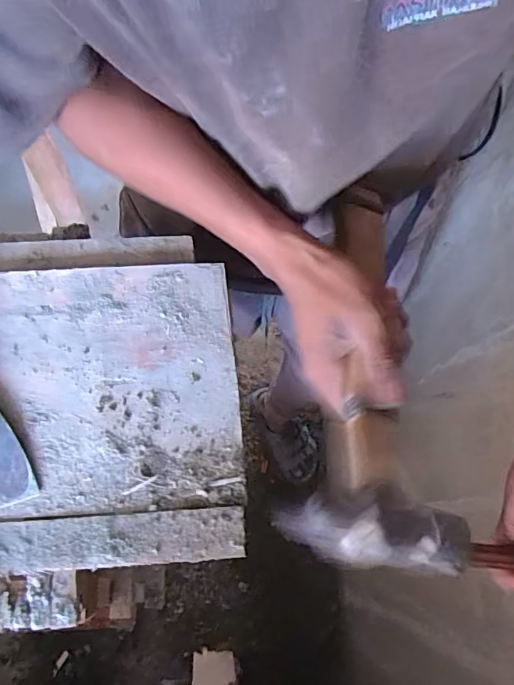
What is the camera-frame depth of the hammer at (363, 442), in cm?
34.2
